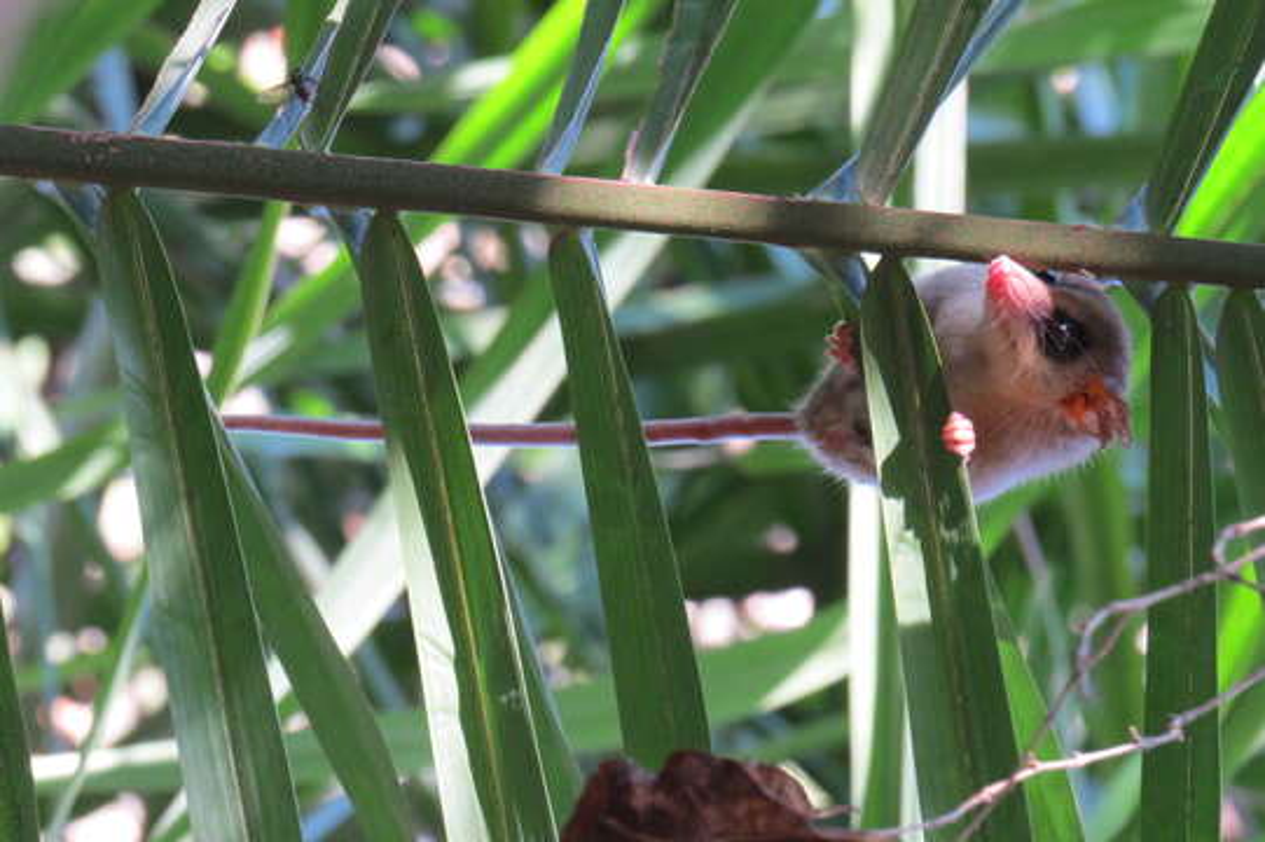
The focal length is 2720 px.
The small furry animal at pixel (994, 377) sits 0.765 metres from the camera.
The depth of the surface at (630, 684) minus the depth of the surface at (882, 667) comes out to -0.182 metres.
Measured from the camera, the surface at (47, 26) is 0.637 metres away.
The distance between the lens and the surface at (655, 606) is 0.564 metres.
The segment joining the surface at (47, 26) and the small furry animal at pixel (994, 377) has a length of 0.282 metres.
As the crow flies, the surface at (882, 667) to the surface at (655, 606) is 0.192 metres.
